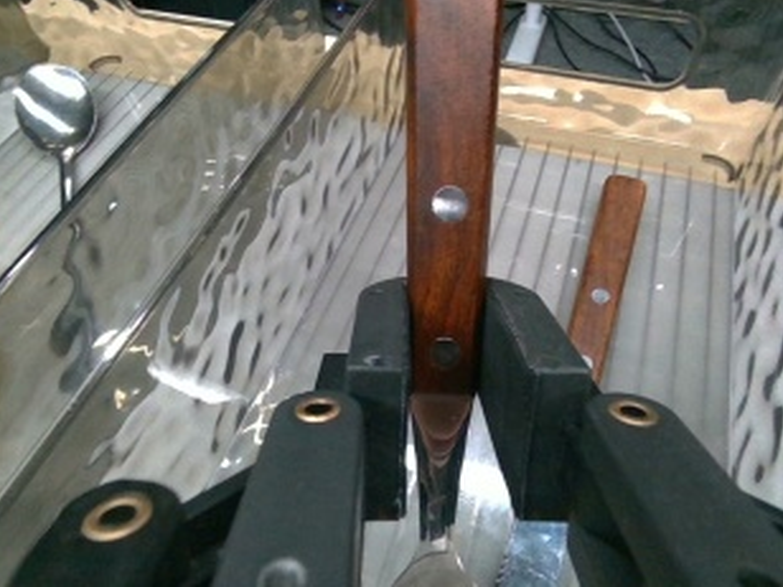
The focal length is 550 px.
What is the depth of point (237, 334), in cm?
16.3
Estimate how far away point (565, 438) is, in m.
0.073
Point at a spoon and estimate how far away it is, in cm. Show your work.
Location: (54, 100)
Edge pixels: (37, 142), (96, 111)
Apparent size = √((96 - 37)² + (142 - 111)²) = 67 px
Real size ≈ 3.0 cm
Depth = focal length × real size / apparent size = 550 × 3.0 / 67 = 24.6 cm
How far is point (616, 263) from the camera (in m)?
0.204
